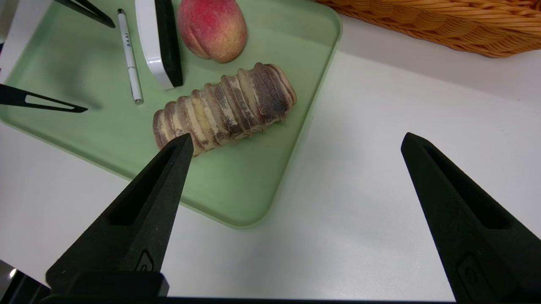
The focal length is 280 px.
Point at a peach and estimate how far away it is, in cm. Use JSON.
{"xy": [211, 18], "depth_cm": 26.4}
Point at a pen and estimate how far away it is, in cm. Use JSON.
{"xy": [123, 21], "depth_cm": 35.4}
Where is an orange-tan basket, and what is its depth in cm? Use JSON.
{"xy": [504, 37], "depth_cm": 23.7}
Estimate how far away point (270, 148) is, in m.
0.297
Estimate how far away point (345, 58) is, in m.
0.310
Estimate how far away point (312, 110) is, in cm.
30.2
